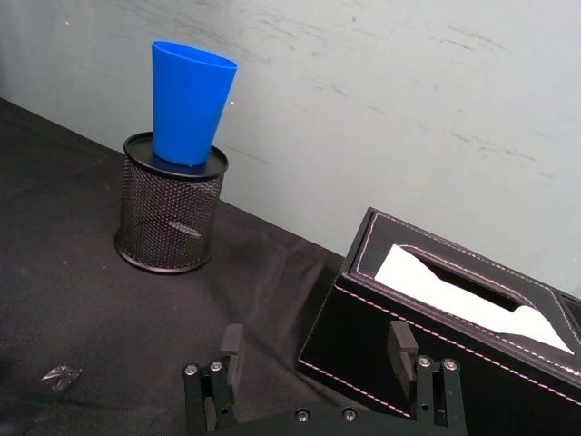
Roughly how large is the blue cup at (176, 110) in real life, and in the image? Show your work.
Real size ≈ 9.4 cm
Endpoints: (161, 157), (197, 48)
Size in the image = √((197 − 161)² + (157 − 48)²) = 115 px
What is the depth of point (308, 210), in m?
0.766
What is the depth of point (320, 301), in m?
0.345
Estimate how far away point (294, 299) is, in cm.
33.7
